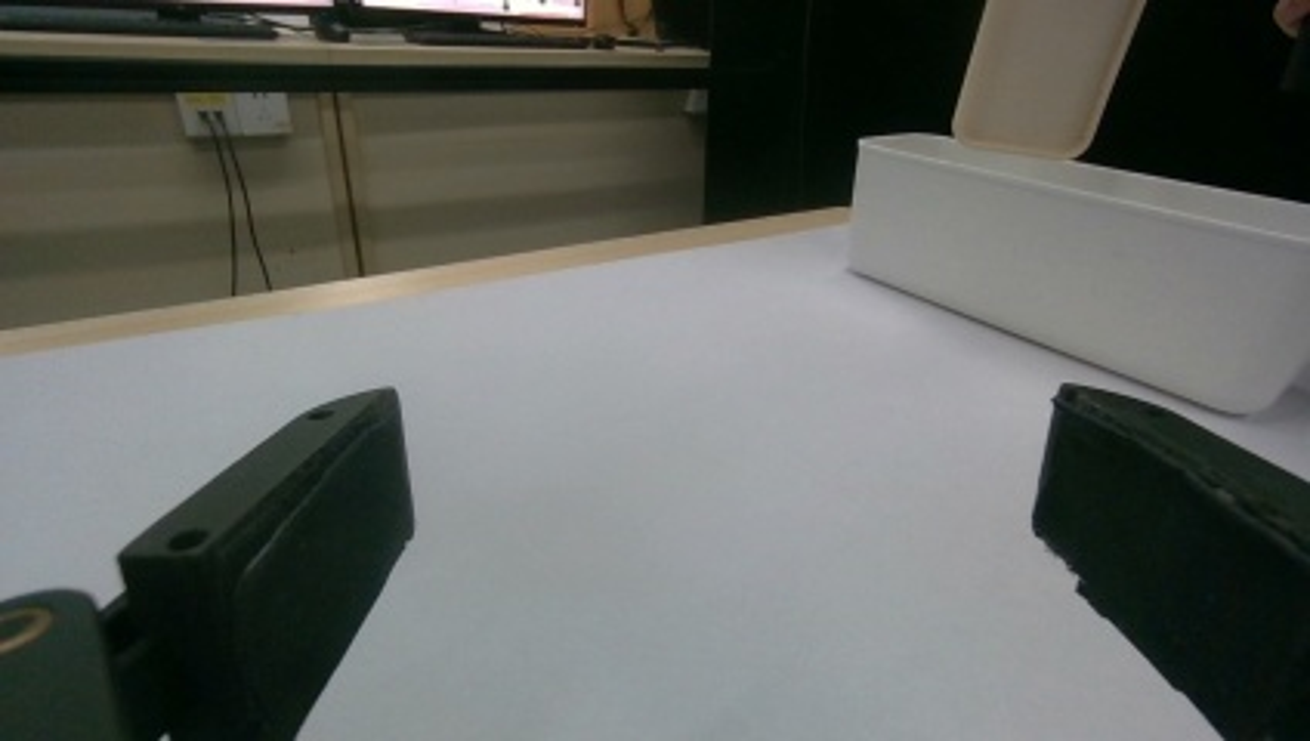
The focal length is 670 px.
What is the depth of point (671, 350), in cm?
37.4
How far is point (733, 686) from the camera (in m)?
0.19
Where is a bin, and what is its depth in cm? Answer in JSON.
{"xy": [1082, 279], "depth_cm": 37.2}
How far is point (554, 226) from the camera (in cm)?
172.3
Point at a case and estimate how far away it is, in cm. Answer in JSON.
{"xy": [1042, 72], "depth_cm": 38.9}
